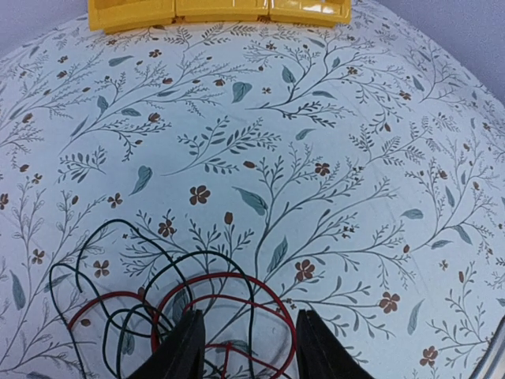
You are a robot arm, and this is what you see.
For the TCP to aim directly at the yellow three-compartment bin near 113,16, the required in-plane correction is 7 in to the left and 7 in up.
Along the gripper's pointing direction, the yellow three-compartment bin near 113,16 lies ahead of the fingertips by 11 in.
